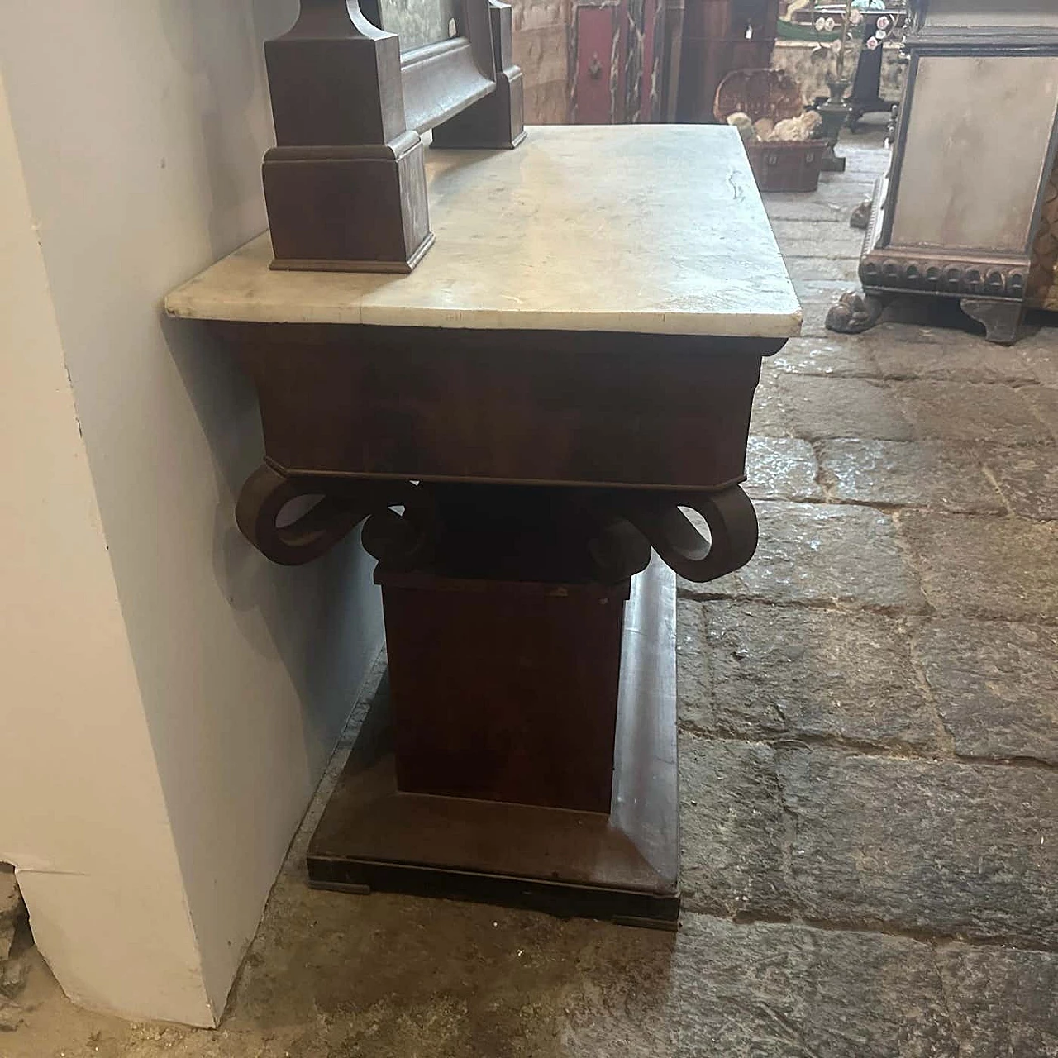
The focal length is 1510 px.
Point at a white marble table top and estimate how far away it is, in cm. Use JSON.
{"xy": [551, 246], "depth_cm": 154.5}
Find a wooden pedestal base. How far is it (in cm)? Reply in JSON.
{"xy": [530, 834], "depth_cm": 179.4}
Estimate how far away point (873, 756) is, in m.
2.009
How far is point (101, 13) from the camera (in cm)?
131.8
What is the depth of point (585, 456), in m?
1.470
